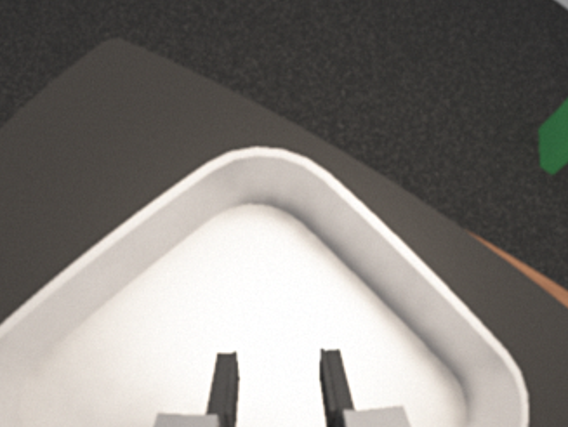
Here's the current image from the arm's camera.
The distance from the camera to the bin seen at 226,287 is 9.2 inches.
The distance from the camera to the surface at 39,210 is 9.4 inches.
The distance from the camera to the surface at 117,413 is 7.3 inches.
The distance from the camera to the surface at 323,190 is 8.7 inches.
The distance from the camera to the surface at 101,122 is 11.1 inches.
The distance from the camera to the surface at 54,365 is 7.5 inches.
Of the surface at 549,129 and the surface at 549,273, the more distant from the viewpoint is the surface at 549,129.
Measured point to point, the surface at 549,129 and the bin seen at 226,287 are 76.3 inches apart.
